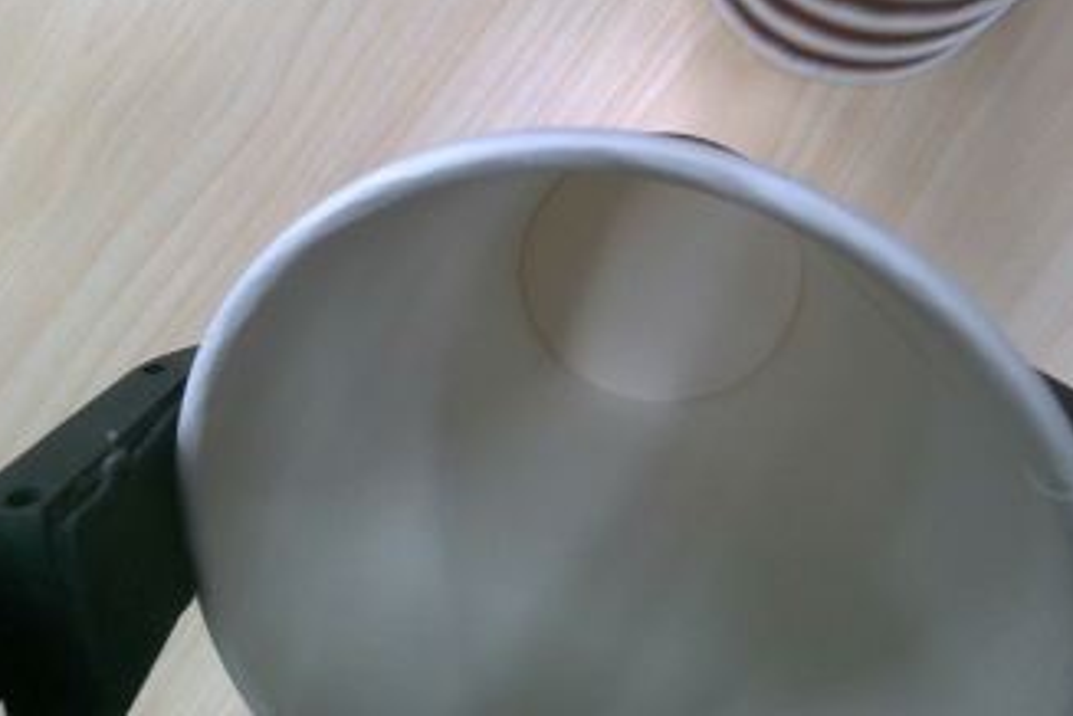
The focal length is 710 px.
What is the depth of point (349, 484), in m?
0.093
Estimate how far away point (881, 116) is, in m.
0.196
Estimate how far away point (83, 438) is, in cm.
6.5
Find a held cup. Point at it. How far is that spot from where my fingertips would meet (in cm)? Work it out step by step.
Where the fingertips would meet: at (559, 369), depth ≈ 11.4 cm
Held cup: at (657, 471), depth ≈ 13.0 cm
Ahead = object depth − fingertip depth = 13.0 − 11.4 = 1.6 cm
Right of the fingertips ≈ 1.9 cm
Down from the fingertips ≈ 2.0 cm
Total distance = √(ahead² + right² + down²) = √(1.6² + 1.9² + 2.0²) = 3.2 cm
